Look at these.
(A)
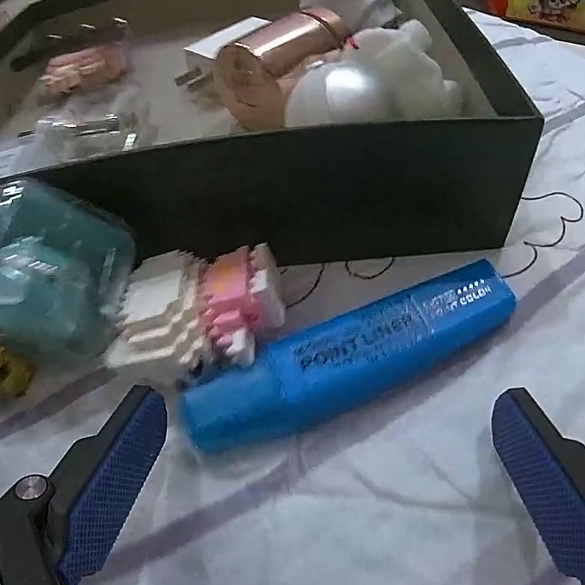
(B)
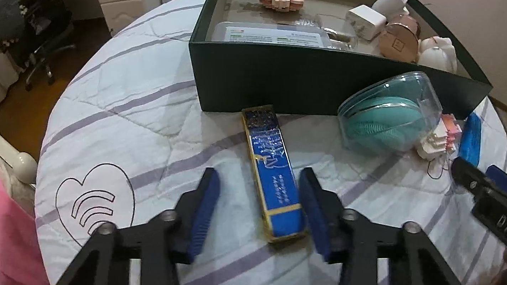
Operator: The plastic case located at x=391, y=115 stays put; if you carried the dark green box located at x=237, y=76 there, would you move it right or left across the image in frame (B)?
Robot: right
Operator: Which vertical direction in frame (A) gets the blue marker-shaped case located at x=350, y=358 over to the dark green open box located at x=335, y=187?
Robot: up
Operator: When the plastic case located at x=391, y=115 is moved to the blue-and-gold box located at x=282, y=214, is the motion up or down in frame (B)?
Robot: down
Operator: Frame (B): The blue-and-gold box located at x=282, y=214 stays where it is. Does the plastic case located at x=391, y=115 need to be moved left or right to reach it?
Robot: left
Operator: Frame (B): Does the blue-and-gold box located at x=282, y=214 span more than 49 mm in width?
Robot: No.
